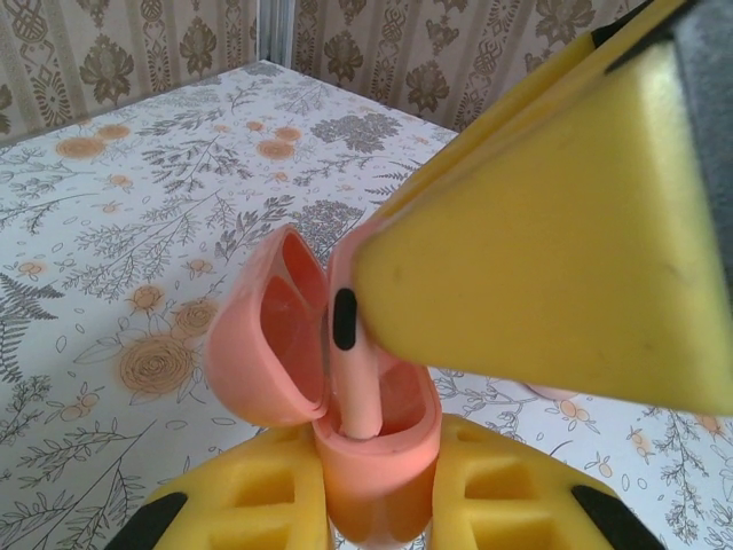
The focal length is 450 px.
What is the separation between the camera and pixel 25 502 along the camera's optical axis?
0.203 meters

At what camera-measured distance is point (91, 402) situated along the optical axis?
0.242 m

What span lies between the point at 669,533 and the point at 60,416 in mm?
341

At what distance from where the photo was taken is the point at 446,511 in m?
0.059

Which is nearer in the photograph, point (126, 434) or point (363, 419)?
point (363, 419)

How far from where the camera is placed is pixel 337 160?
0.484 m

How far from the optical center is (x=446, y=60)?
2.020ft

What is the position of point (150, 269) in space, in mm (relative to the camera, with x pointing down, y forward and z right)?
(-4, 321, -159)

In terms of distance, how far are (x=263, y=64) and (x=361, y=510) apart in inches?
27.28

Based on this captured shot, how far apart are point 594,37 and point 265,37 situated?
2.349 ft

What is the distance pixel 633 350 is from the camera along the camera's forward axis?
4.1 cm

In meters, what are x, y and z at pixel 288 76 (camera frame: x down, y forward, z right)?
(-0.285, 0.634, -0.118)

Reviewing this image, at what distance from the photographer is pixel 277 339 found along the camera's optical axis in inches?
2.81

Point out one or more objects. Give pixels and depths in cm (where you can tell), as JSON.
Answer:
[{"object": "charging case", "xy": [378, 453], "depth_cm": 6.4}, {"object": "lid", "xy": [267, 344]}]

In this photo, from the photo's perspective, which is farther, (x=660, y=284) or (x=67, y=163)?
(x=67, y=163)

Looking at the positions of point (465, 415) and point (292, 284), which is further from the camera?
point (465, 415)

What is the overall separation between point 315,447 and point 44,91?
0.531 meters

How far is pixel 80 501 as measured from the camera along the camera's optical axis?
208 mm
